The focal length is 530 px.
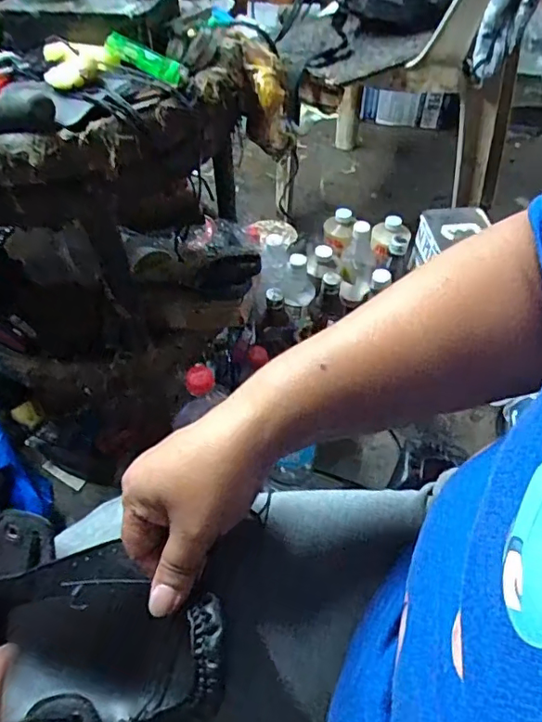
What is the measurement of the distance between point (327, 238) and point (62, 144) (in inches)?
26.76

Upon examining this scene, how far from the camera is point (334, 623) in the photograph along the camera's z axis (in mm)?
310

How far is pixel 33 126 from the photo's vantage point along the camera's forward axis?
40.3 cm

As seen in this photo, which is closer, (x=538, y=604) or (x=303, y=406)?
(x=538, y=604)

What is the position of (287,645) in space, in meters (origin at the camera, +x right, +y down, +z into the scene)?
(0.009, 0.165, 0.308)

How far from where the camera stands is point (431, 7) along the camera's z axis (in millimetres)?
893

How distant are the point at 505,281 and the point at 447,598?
16.0cm

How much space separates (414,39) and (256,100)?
528 millimetres

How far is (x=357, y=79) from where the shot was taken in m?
0.837

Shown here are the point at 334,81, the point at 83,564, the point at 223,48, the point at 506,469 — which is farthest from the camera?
the point at 334,81

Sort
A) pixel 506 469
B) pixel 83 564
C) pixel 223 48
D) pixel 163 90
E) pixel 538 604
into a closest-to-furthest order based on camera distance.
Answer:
pixel 538 604
pixel 506 469
pixel 83 564
pixel 163 90
pixel 223 48

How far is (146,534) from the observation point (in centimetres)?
29.9

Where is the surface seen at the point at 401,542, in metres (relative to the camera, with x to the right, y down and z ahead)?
(0.082, 0.114, 0.334)

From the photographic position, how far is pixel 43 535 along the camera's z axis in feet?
1.073

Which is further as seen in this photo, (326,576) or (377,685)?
(326,576)

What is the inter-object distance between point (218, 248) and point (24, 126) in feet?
1.133

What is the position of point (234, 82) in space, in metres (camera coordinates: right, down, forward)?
(-0.036, -0.273, 0.520)

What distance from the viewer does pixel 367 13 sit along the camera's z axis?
0.894m

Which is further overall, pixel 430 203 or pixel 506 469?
pixel 430 203

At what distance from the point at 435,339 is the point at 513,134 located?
150.0 centimetres

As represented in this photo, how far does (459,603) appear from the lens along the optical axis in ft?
0.630

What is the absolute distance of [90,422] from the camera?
808 millimetres

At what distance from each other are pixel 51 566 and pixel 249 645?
0.127m
